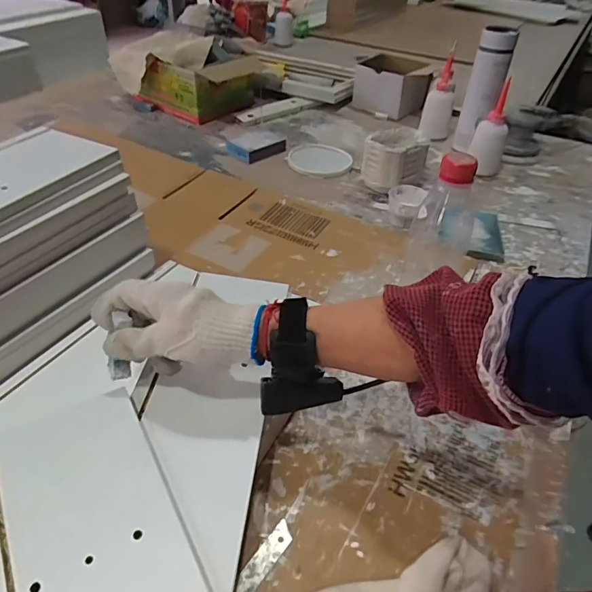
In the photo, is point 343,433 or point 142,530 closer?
point 142,530

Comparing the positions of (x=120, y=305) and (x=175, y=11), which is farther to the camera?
(x=175, y=11)

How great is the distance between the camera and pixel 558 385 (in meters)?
0.263

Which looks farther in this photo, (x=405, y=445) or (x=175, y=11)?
(x=175, y=11)

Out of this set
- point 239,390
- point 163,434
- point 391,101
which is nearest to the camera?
point 163,434

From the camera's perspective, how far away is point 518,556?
0.376 m

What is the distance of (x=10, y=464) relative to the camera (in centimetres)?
35.5

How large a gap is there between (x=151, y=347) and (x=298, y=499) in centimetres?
18.2

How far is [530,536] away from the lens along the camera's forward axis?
38.8cm

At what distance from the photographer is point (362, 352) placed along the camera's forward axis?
34.8 centimetres

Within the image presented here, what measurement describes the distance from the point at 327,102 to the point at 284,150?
264 millimetres

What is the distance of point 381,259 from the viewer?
0.664m

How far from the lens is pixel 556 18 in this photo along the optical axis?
2148 mm

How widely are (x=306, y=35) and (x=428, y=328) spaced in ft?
5.395

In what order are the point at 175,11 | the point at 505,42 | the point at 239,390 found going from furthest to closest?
1. the point at 175,11
2. the point at 505,42
3. the point at 239,390

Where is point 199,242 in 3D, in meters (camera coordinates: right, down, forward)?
(-0.141, -0.079, 0.676)

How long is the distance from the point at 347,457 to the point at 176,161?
2.048 feet

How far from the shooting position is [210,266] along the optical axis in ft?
2.086

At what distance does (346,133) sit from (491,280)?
0.808 metres

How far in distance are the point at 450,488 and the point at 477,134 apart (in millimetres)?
687

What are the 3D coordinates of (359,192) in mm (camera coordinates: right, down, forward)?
(115, -187, 831)

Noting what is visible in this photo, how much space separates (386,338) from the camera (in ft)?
1.120

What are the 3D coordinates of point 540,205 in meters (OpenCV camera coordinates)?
(0.433, -0.160, 0.815)
